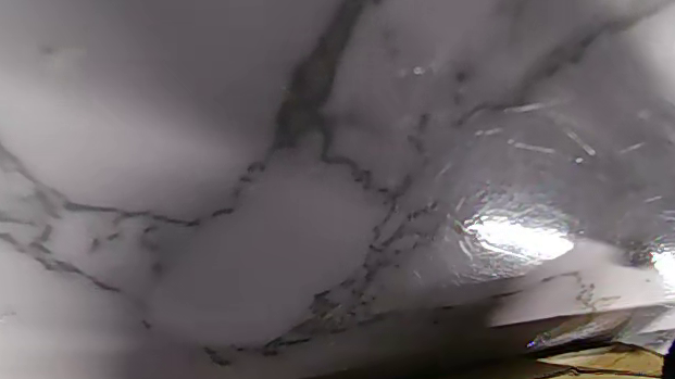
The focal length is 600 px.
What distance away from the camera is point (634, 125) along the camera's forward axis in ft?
0.263

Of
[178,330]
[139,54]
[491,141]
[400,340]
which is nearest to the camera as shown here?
[139,54]

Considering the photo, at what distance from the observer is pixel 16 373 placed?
0.312 ft

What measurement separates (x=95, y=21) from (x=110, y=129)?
0.041ft

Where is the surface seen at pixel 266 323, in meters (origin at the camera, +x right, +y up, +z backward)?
(-0.012, -0.023, -0.102)

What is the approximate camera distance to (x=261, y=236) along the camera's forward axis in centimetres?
8.1

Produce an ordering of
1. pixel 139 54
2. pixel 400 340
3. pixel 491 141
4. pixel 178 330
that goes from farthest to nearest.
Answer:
pixel 400 340
pixel 178 330
pixel 491 141
pixel 139 54

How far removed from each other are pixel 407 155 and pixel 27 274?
50mm

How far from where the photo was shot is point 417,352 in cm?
12.4

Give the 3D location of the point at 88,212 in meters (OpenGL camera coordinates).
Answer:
(-0.028, -0.003, -0.068)

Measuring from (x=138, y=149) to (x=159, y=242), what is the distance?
17 millimetres

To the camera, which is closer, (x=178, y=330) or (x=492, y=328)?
(x=178, y=330)

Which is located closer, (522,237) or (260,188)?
(260,188)

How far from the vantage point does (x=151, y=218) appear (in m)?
0.072

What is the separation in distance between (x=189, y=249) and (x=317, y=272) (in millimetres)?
22

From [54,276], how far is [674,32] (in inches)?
3.16

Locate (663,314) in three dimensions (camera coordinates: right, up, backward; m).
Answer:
(0.088, -0.034, -0.155)

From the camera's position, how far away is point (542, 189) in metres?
0.088

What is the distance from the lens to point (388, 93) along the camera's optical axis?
6.5 centimetres

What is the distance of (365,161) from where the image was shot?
73mm

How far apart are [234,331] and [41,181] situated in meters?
0.048

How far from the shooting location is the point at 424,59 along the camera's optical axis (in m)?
0.062

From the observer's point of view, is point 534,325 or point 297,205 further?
point 534,325
